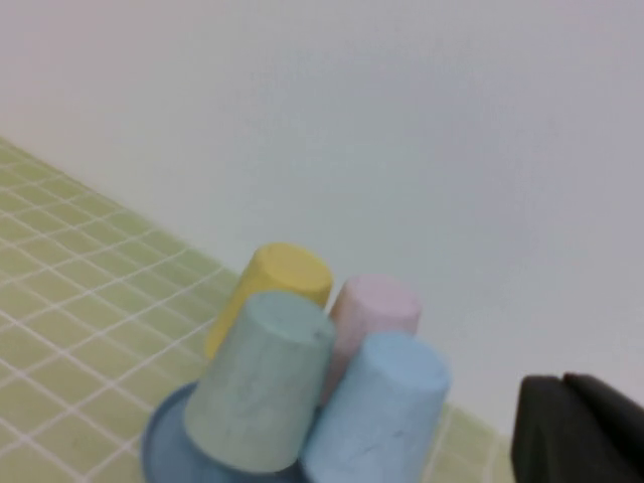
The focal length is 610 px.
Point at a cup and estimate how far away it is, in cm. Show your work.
Location: (252, 405)
Endpoints: (213, 358), (315, 404)
Span in pixels = √((315 − 213)² + (404 − 358)²) = 112 px
Physical span ≈ 6.6 cm
Distance from the camera = focal length × physical span ÷ span in pixels = 610 × 6.6 ÷ 112 = 35.9 cm
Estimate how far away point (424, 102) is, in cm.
55.2
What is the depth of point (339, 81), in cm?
58.0
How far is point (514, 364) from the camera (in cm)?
58.8
